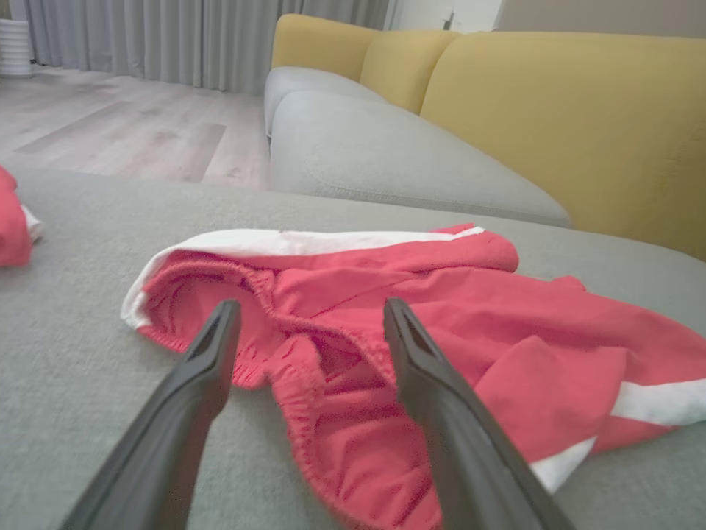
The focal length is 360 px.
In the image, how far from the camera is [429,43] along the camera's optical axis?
1.623 m

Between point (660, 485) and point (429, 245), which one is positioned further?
point (429, 245)

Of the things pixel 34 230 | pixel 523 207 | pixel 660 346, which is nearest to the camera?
pixel 34 230

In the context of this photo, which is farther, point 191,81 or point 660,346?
point 191,81

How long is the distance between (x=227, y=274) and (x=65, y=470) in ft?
0.370

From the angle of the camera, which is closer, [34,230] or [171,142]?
[34,230]

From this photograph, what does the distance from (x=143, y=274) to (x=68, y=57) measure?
401.0 centimetres

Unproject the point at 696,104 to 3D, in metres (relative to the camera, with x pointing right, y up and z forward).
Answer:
(0.560, 0.262, 0.632)

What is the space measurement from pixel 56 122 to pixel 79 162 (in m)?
0.605

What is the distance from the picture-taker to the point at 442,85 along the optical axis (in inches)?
57.66

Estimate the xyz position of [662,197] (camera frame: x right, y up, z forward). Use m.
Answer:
(0.546, 0.119, 0.685)

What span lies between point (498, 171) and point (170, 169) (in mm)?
1196

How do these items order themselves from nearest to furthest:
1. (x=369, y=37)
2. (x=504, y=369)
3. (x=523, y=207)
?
1. (x=504, y=369)
2. (x=523, y=207)
3. (x=369, y=37)

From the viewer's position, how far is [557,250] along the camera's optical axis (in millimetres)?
414

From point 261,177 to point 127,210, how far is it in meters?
1.293

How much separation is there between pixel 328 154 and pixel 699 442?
62.2 centimetres

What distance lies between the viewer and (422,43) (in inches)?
66.03

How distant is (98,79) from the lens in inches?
106.01

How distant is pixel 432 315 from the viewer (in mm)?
231

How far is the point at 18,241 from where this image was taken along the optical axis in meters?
0.188

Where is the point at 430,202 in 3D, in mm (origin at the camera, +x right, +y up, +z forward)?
(132, 106, 645)

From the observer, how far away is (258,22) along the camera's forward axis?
3.109 meters

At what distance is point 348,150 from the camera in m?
0.715
